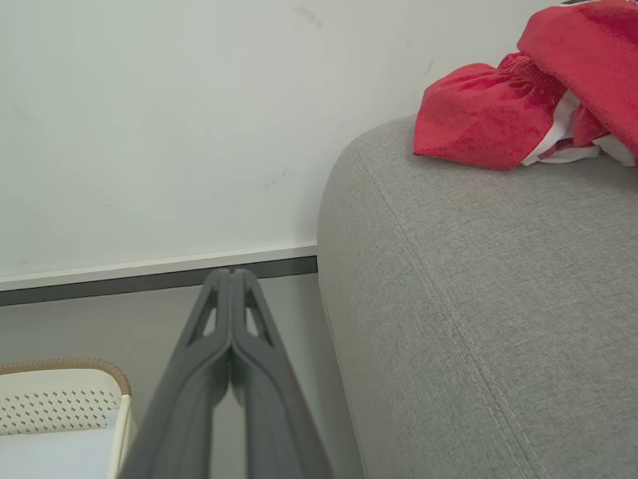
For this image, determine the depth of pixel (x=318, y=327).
68 centimeters.
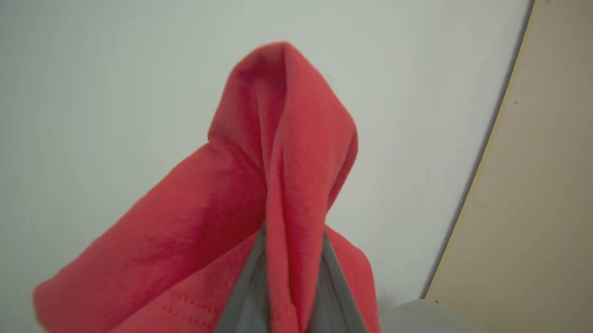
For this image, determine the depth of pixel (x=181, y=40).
26 centimeters.
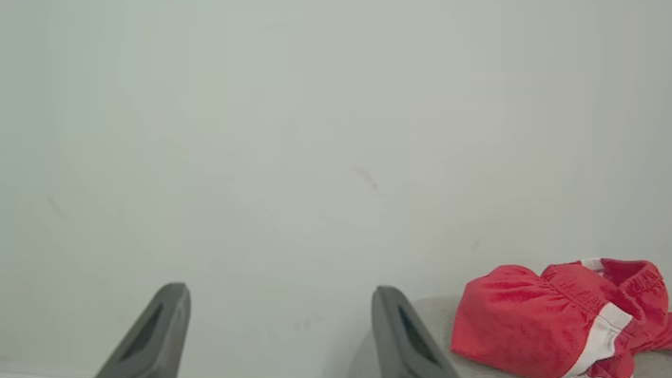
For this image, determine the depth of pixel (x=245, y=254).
64 centimeters.
